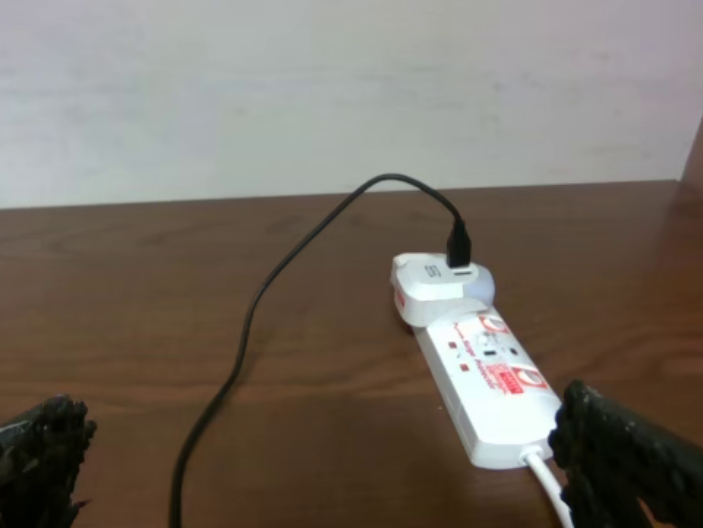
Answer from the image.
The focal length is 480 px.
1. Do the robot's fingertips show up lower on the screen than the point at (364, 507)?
no
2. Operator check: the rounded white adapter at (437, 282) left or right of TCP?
right
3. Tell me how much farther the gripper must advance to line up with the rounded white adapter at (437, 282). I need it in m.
roughly 0.241 m
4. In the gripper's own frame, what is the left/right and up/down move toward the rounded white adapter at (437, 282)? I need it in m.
right: 0.094 m; down: 0.088 m
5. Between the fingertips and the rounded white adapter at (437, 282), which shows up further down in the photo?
the fingertips
